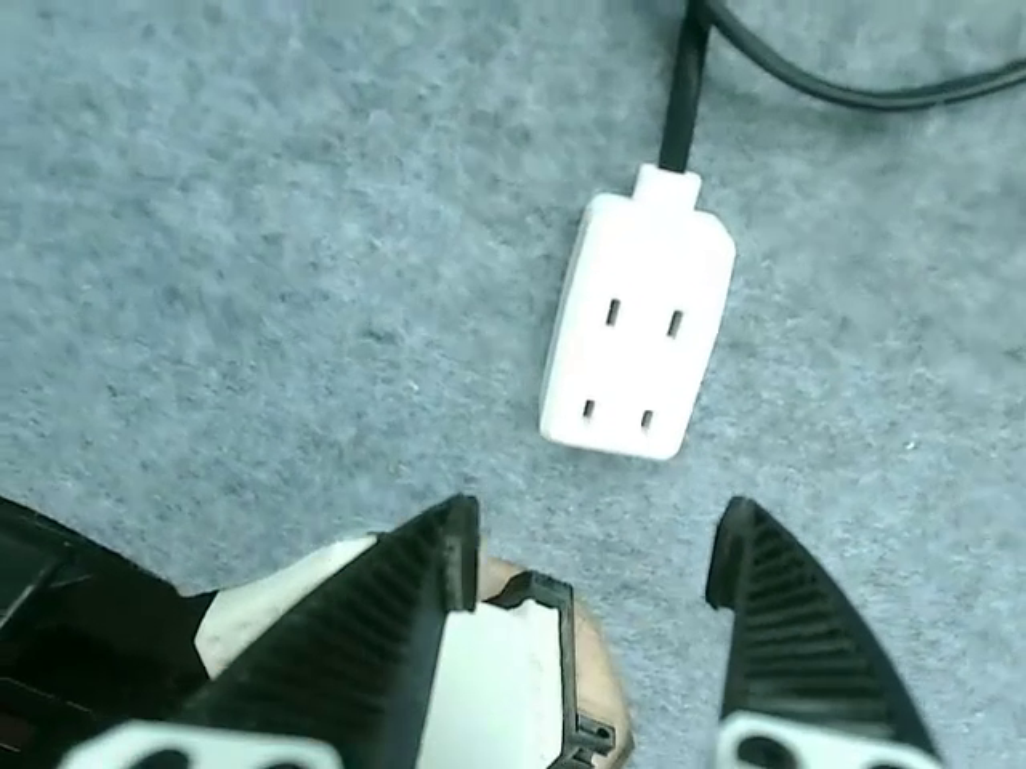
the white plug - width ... 3.0 centimetres
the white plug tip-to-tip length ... 5.6 centimetres
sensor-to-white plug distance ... 13.5 centimetres
